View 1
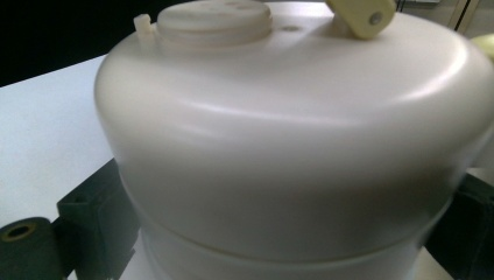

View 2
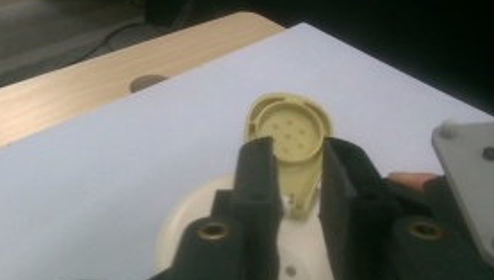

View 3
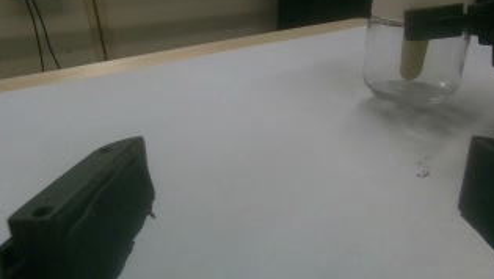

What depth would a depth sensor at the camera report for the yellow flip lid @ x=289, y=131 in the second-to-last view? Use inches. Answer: 7.5 inches.
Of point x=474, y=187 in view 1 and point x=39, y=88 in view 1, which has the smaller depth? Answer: Point x=474, y=187 in view 1.
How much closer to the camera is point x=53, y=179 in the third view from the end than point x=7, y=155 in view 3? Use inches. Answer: 3.2 inches.
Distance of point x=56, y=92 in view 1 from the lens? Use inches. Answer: 11.8 inches.
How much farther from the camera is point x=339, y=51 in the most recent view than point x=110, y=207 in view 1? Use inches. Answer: 16.1 inches.
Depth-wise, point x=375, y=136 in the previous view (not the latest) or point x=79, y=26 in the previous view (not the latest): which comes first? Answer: Point x=375, y=136 in the previous view (not the latest).
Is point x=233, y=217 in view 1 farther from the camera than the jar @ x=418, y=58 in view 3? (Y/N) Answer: N.
